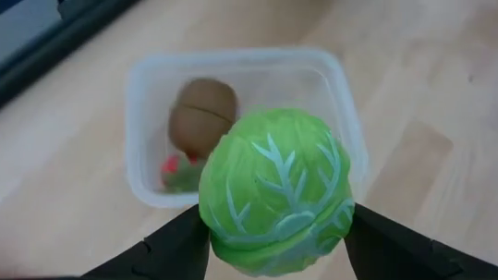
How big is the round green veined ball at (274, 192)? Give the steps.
Physical span ~ 4.9 cm
Edge pixels: (267, 111), (282, 273)
Apparent span = sqrt((282 - 267)**2 + (273 - 111)**2) = 163 px
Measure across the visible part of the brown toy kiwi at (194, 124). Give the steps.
Physical span ~ 6.3 cm
Edge pixels: (178, 149), (223, 83)
Apparent span = sqrt((223 - 178)**2 + (149 - 83)**2) = 80 px
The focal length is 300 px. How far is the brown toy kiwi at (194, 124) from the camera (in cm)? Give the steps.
Depth = focal length * physical span / apparent span = 300 * 6.3 / 80 = 23.6 cm
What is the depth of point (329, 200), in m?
0.084
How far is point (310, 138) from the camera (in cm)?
8.3
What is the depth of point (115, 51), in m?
0.292
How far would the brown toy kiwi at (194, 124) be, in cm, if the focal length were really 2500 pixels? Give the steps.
Depth = focal length * physical span / apparent span = 2500 * 6.3 / 80 = 196.9 cm
